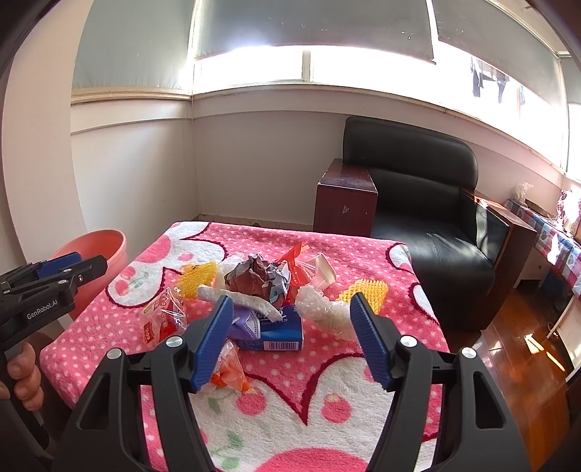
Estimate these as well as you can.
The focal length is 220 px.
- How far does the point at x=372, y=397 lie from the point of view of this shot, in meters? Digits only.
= 0.171
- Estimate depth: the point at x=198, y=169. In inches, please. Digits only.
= 57.4
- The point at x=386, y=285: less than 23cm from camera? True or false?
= false
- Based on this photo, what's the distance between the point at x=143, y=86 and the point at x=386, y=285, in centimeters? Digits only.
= 135.6
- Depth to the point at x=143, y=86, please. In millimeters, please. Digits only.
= 777
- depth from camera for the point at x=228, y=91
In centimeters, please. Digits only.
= 112.2
